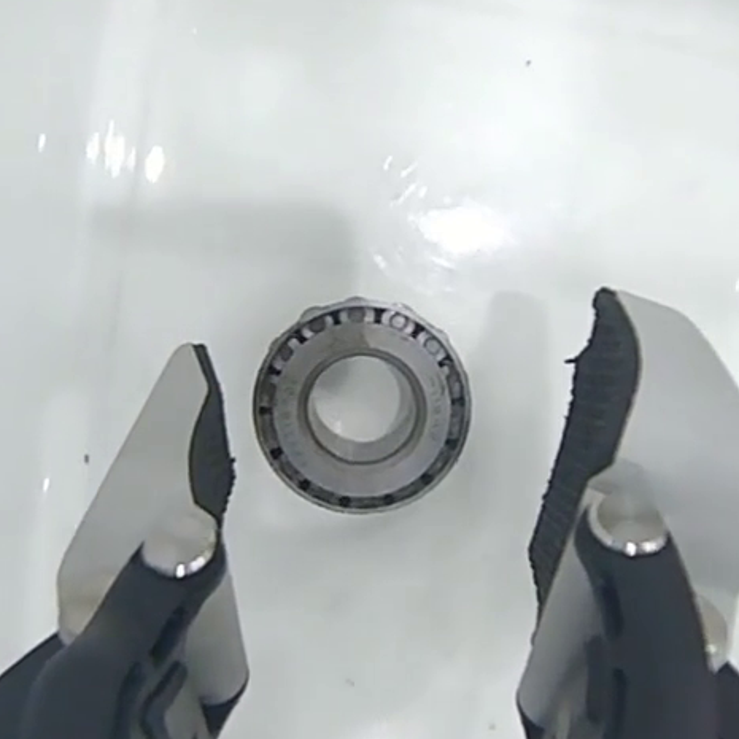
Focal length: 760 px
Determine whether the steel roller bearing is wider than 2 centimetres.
yes

